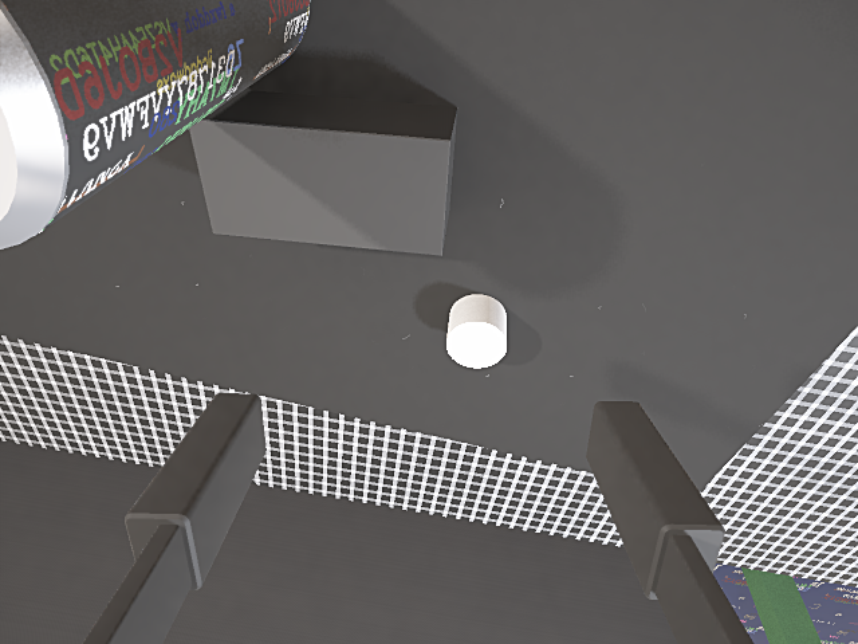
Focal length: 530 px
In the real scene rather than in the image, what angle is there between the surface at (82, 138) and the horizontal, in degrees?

90

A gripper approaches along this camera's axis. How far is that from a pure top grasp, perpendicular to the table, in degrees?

38

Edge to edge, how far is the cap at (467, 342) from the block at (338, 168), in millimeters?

42

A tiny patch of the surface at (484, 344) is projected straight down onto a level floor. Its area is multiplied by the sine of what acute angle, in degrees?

90

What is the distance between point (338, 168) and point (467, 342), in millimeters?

96

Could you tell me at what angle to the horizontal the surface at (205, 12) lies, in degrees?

90

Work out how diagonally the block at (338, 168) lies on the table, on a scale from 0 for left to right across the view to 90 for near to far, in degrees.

3

